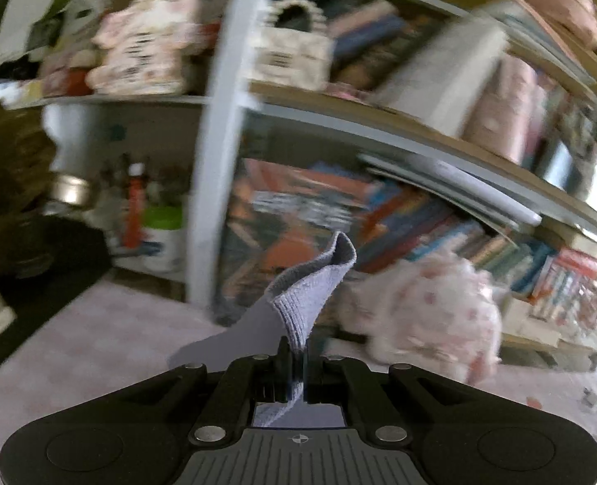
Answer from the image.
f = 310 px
Tell me if pixel (418,299) is beyond 17 cm from the camera.

Yes.

Can you measure pixel (87,163) to pixel (115,206)? Use centimeters.

18.4

What is the distance between pixel (537,108) and pixel (131,235), measured point to point? Use centimeters.

67.3

Please compare pixel (115,206) and pixel (131,235) and say which is nearer to the camera.

pixel (131,235)

Kindly provide the distance between pixel (385,70) and pixel (418,299). Use centimeters.

33.1

